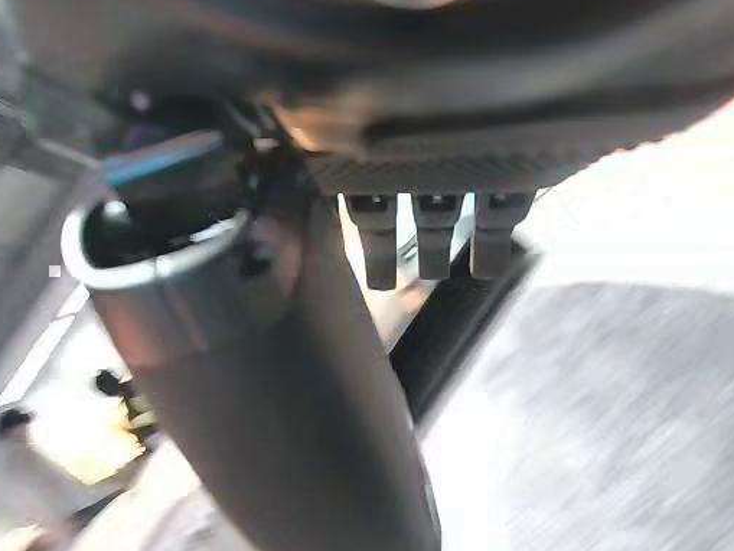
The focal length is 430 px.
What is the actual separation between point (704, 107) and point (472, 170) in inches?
1.25

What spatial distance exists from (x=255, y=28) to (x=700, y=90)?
2.19 inches

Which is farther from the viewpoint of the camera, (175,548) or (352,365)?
(175,548)

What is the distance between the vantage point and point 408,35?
0.171 ft

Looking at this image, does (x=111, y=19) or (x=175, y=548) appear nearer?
(x=111, y=19)

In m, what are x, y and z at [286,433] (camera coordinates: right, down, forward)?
(-0.014, 0.027, 0.072)

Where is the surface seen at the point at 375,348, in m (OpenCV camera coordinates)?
(0.002, 0.014, 0.086)

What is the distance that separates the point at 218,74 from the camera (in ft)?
0.18

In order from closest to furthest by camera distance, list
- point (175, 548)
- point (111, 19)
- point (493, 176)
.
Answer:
1. point (111, 19)
2. point (493, 176)
3. point (175, 548)

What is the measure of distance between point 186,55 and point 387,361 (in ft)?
0.21

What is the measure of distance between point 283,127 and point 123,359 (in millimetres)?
42

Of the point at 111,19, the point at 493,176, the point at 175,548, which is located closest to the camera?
the point at 111,19

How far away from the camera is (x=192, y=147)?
56 millimetres

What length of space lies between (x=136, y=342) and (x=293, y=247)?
0.03 meters

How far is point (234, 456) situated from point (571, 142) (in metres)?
0.07

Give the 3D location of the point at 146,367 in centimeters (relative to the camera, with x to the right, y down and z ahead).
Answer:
(-3.2, 1.3, 6.5)

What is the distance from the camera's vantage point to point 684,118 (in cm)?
6.0

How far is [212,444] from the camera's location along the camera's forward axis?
7.1 cm

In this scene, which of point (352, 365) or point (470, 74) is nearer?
point (470, 74)

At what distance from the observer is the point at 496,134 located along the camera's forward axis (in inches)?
2.42

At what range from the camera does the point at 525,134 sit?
2.42 inches

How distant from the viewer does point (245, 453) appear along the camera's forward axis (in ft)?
0.24

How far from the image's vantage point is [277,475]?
0.07 metres
